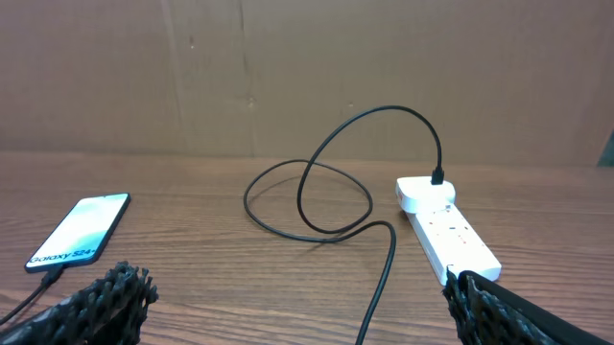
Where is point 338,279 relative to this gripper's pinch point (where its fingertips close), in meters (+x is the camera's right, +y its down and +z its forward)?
(0.037, 0.083, 0.242)

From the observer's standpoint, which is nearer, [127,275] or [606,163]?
[127,275]

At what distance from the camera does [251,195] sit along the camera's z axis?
0.506 meters

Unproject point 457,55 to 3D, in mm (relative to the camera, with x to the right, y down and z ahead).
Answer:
(258, -196, 522)

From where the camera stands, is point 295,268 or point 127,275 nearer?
point 127,275

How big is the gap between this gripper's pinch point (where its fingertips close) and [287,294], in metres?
0.243

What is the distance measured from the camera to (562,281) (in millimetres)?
324

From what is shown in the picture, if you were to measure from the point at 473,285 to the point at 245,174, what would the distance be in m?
0.512

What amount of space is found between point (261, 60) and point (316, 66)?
3.94 inches

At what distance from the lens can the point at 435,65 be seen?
0.533 meters

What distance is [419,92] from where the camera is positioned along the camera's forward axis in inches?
21.91

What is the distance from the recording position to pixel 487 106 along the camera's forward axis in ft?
1.812

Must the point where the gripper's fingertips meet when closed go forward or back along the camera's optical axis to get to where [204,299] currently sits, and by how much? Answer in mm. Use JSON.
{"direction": "forward", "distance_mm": 220}

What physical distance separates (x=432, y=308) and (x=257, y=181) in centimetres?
34.3

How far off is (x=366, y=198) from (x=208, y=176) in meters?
0.285

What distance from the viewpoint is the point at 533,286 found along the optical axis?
320mm

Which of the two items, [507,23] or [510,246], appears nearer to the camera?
[510,246]

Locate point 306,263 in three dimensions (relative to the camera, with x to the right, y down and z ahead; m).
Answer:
(0.003, 0.107, 0.361)

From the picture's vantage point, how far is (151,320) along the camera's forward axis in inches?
11.59

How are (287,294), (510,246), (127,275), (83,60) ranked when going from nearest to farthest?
(127,275)
(287,294)
(510,246)
(83,60)

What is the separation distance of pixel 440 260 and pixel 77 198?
54.8 centimetres

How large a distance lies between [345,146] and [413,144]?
5.14 inches

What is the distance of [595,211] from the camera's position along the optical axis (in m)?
0.442

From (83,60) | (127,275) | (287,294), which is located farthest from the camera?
(83,60)

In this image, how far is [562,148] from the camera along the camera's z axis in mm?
569

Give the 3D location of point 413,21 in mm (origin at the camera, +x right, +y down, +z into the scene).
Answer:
(180, -245, 507)

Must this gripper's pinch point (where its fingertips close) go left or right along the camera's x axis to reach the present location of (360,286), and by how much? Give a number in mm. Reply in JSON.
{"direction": "right", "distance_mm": 59}
